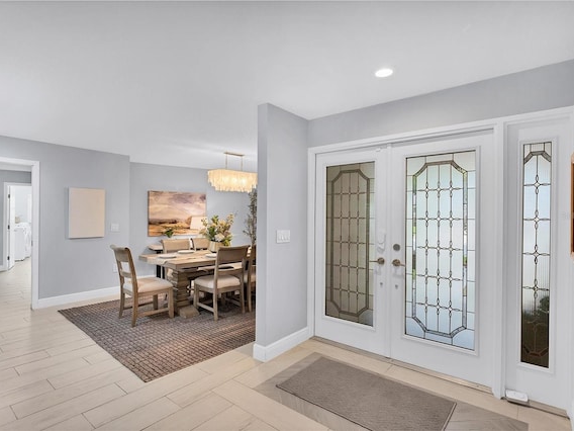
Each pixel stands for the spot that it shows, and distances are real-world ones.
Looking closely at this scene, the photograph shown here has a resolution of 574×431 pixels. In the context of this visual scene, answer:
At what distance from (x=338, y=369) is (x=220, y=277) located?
209 centimetres

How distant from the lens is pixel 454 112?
8.89 ft

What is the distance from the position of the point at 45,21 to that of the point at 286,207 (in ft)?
7.52

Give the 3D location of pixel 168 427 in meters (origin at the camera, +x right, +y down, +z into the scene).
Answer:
(-0.76, 1.36, 2.03)

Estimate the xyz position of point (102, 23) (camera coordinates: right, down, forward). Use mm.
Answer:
(-1045, -1084, 1776)

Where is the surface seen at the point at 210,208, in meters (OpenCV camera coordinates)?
(-1.84, -0.16, 7.66)

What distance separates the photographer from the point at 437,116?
110 inches

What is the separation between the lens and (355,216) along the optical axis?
11.0ft

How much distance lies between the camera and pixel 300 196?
351 cm

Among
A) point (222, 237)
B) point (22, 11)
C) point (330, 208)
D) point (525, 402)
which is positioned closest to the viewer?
point (22, 11)

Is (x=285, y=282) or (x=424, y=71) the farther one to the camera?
(x=285, y=282)

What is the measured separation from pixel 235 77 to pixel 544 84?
2.24 metres

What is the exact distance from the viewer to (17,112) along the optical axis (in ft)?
10.7

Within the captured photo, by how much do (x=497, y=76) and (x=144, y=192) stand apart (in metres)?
6.08

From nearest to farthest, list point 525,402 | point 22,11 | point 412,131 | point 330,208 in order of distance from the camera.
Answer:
1. point 22,11
2. point 525,402
3. point 412,131
4. point 330,208

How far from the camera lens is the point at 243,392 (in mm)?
2482

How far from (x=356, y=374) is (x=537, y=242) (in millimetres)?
1734

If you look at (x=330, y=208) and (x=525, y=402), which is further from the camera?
(x=330, y=208)

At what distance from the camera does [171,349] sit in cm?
321

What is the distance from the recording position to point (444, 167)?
9.24ft

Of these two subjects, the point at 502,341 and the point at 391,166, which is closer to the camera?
the point at 502,341

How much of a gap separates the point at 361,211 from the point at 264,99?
1454 millimetres

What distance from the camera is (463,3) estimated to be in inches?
65.5
